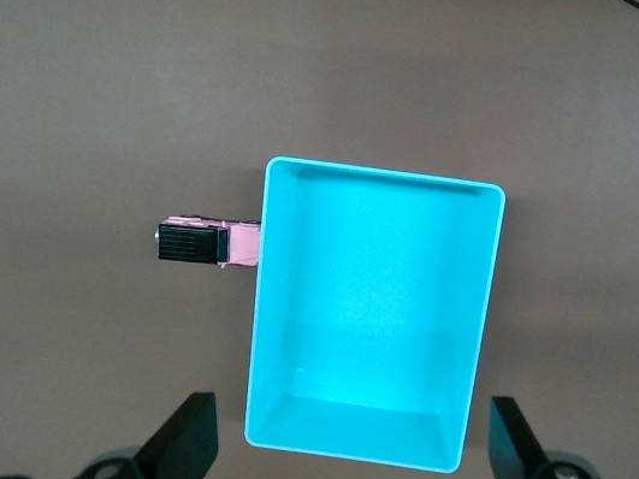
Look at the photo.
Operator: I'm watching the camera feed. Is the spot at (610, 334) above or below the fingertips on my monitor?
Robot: above
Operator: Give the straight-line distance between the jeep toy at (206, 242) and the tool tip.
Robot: 42.4 centimetres
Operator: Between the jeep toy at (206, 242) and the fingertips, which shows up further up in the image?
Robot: the jeep toy at (206, 242)
